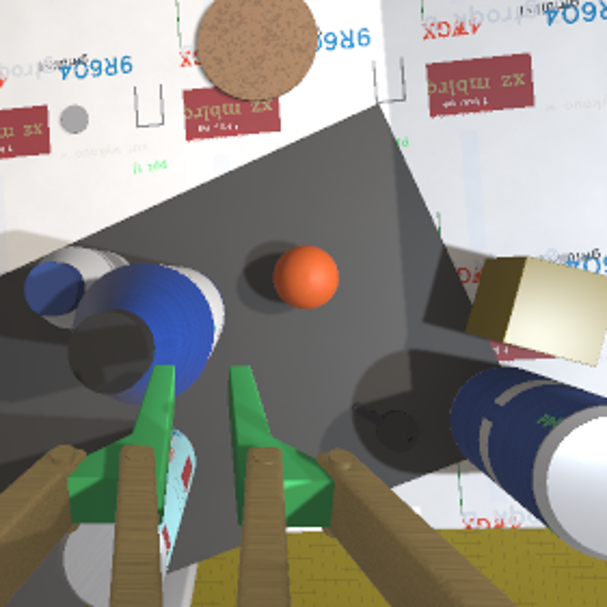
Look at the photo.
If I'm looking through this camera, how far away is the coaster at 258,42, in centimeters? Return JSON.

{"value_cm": 35.2}

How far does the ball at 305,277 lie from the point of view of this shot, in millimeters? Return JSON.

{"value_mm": 326}

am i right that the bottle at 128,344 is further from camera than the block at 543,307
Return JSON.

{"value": false}

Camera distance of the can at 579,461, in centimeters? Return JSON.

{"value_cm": 27.9}

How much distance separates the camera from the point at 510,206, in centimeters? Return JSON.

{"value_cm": 38.3}

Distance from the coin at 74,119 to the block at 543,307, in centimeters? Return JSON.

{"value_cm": 33.3}

